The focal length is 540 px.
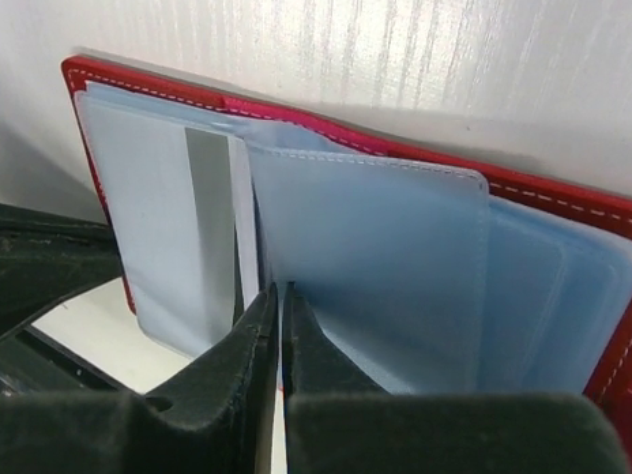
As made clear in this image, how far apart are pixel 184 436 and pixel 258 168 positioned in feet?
0.290

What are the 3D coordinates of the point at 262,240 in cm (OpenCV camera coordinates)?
(-1.4, 0.1, 13.7)

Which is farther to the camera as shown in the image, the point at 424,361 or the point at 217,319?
the point at 217,319

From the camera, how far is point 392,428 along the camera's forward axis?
0.033 m

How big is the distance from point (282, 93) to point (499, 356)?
75mm

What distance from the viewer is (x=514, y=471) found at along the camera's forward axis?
3.2cm

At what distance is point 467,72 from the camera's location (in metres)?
0.097

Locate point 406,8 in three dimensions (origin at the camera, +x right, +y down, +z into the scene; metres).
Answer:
(0.016, -0.041, 0.097)

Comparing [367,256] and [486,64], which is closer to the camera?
[486,64]

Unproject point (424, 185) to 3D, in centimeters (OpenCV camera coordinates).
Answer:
(2.1, -1.0, 10.6)

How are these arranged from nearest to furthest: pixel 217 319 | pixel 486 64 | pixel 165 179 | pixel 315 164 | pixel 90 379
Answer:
pixel 486 64
pixel 315 164
pixel 165 179
pixel 217 319
pixel 90 379

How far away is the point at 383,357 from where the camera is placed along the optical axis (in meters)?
0.136

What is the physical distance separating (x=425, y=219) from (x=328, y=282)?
0.110ft

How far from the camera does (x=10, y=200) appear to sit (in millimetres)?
222

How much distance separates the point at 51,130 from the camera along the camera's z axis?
0.582ft

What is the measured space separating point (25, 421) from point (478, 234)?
0.089 meters

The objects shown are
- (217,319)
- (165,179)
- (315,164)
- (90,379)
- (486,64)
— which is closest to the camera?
(486,64)

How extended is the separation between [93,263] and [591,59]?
0.493 feet

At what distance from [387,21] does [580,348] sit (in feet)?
0.242

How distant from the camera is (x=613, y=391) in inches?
4.43

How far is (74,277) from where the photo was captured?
17.3cm

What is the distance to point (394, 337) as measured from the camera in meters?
0.131

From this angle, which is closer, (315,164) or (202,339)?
(315,164)
